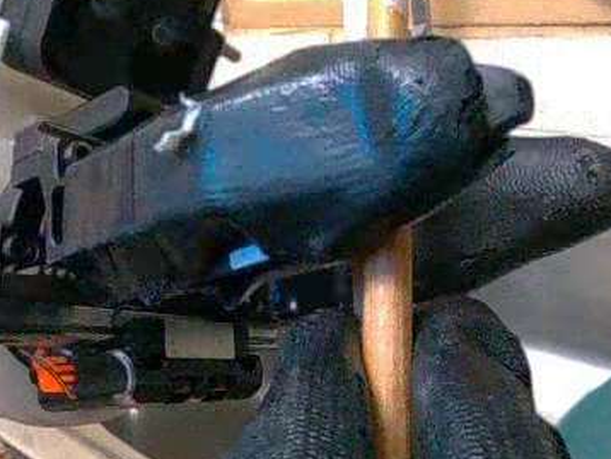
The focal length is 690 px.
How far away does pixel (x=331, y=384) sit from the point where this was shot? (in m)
Approximately 0.074 metres.
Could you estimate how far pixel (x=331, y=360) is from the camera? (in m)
Approximately 0.079 metres.
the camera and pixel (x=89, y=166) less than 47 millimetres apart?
No.
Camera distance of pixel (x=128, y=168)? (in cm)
Approximately 10.4 centimetres.
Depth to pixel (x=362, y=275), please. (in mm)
Approximately 88 millimetres.
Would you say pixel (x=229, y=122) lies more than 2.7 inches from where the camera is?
Yes.
